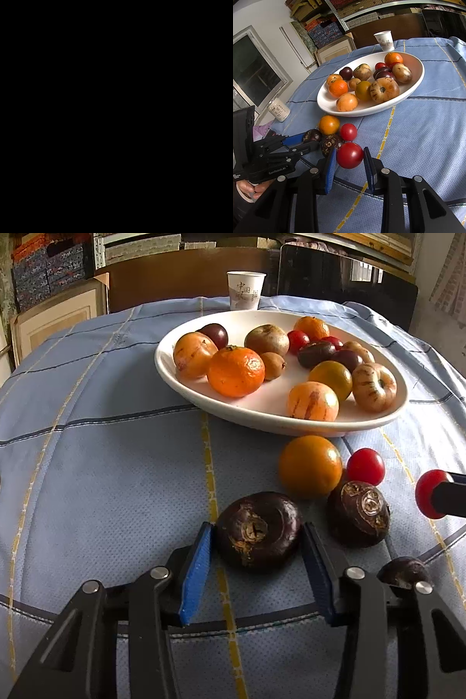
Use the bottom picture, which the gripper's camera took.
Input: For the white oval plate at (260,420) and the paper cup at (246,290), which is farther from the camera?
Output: paper cup
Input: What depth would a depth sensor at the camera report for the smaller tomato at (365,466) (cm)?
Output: 13.6
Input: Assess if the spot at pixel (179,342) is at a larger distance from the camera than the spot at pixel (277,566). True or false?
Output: True.
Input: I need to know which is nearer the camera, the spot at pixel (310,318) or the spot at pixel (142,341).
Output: spot at pixel (310,318)
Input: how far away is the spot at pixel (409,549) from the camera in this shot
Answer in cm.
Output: 11.9
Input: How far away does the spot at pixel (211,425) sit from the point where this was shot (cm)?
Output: 18.5
